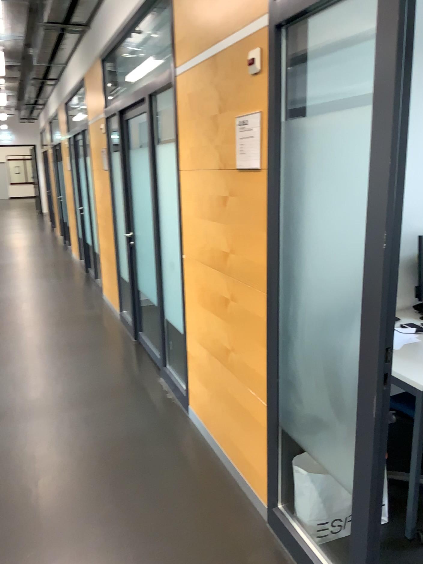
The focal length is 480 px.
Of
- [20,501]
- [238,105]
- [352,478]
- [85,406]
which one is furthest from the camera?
[85,406]

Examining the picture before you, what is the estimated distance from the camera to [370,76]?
216 cm

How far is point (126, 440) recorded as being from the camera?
287 centimetres

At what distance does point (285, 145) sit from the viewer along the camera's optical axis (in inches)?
70.1

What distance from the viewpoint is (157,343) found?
3.82m

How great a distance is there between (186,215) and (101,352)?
216cm

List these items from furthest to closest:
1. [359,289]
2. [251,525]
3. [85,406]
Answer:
1. [85,406]
2. [251,525]
3. [359,289]

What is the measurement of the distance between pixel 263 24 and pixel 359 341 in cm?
121

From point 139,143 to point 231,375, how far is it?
177 cm

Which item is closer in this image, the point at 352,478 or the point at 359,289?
the point at 359,289

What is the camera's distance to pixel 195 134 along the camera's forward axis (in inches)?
91.5

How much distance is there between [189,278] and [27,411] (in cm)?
156

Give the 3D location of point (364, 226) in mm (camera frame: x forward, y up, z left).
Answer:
(1295, 150, -415)

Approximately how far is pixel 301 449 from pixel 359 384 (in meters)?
0.73

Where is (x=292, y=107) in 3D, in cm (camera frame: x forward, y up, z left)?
(183, 67, -31)

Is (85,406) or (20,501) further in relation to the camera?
(85,406)

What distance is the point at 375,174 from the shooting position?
124cm

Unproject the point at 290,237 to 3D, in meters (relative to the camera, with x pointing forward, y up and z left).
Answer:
(1.85, 0.17, -0.31)

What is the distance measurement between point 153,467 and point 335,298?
1.59 metres

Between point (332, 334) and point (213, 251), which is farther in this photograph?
point (213, 251)

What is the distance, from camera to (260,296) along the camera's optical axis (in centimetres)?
208

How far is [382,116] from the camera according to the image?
1.20 m

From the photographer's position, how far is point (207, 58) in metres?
2.18
